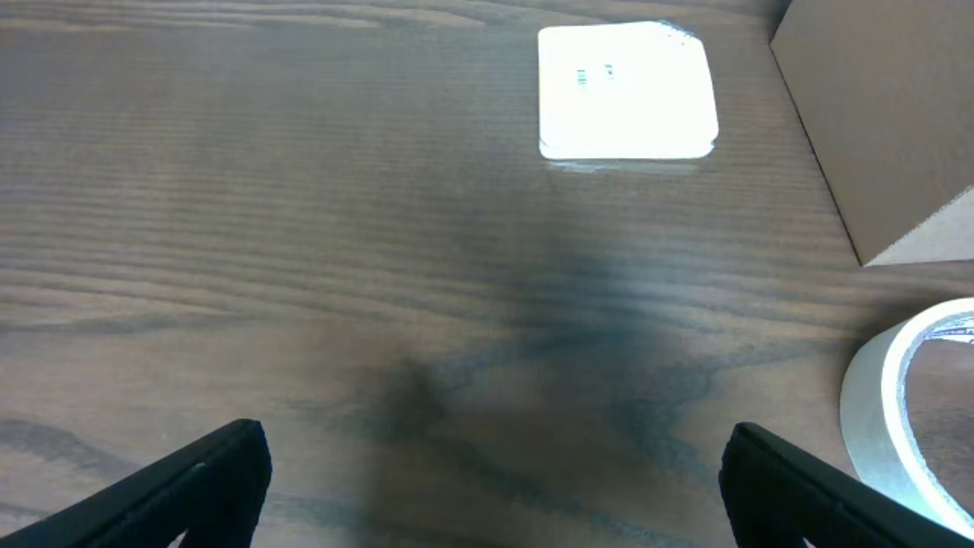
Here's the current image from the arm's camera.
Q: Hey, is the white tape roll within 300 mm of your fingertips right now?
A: yes
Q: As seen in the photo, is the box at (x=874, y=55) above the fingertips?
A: yes
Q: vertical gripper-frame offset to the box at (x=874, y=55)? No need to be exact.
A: 65 mm up
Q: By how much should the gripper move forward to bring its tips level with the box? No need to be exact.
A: 132 mm
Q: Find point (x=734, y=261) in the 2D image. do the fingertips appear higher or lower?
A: lower
